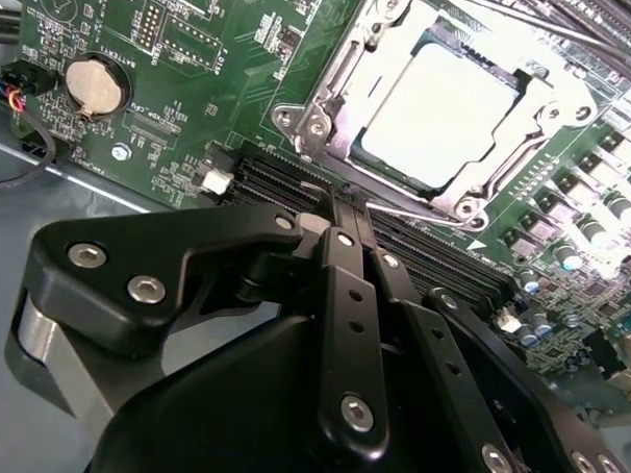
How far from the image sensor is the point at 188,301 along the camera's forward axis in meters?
0.095

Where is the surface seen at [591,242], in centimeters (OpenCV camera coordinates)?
(11.6, 0.2, 17.4)

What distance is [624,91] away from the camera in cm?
14.5

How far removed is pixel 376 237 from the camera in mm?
184

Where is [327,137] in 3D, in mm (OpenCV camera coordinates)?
(4, -37, 155)

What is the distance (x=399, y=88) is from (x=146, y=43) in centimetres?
9.0

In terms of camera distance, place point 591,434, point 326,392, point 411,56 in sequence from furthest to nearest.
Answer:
point 411,56 > point 591,434 > point 326,392

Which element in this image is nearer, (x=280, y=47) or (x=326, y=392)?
(x=326, y=392)

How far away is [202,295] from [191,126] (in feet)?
0.285

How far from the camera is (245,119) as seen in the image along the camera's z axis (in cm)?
15.8

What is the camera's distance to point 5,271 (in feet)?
0.424

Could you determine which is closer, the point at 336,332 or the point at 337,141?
the point at 336,332

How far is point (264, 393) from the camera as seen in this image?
0.224ft

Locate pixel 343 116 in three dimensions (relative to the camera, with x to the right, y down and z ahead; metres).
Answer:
(0.010, -0.043, 0.148)

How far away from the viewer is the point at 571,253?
0.593ft

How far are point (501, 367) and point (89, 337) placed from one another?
90 mm

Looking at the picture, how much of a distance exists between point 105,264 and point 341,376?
0.045m

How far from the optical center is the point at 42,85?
0.482 ft

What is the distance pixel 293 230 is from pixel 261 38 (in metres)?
0.073

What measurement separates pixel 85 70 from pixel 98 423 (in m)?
0.129

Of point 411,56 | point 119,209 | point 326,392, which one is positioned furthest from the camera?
point 119,209

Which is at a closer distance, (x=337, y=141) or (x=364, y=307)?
(x=364, y=307)

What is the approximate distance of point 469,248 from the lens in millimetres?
189
